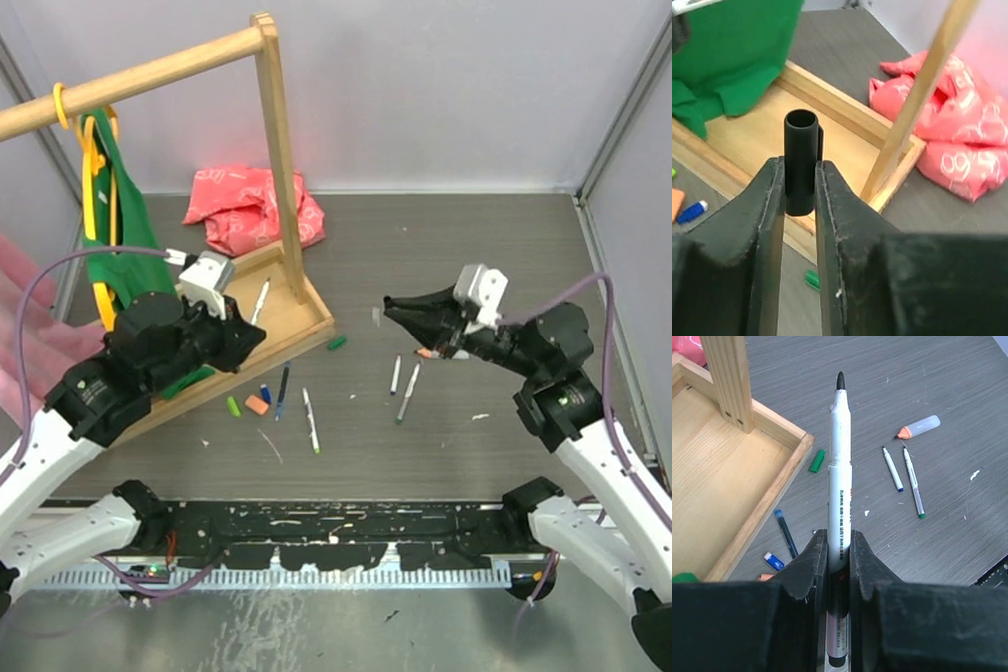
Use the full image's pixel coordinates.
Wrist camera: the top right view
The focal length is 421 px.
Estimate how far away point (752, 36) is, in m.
0.573
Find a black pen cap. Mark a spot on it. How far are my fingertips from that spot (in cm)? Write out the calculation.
Where the fingertips would meet: pixel (799, 168), depth: about 14.9 cm
Black pen cap: pixel (801, 133), depth: about 13.0 cm
Ahead = object depth - fingertip depth = 13.0 - 14.9 = -1.9 cm
Right of the fingertips: about 0.1 cm
Down from the fingertips: about -1.3 cm
Distance = sqrt(ahead^2 + right^2 + down^2) = sqrt((-1.9)^2 + 0.1^2 + (-1.3)^2) = 2.3 cm
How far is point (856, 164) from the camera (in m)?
0.608
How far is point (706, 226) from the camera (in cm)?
8.6
